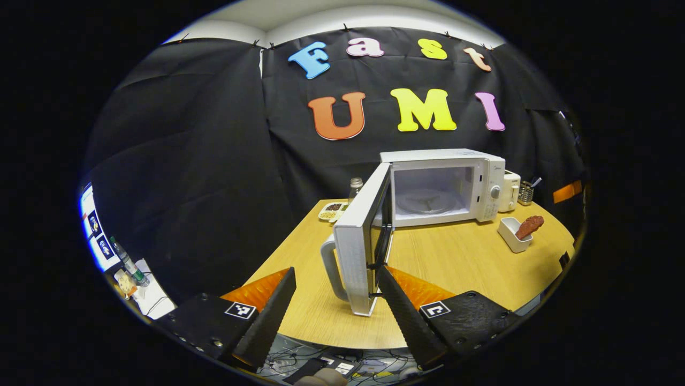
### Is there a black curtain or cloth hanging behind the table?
Yes, black cloth hangs behind the table.

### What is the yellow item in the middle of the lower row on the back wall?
A letter M

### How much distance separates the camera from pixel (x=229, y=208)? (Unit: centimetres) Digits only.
66.3

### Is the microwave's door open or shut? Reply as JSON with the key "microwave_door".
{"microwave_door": "open"}

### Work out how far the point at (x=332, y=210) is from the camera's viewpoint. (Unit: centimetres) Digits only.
70.2

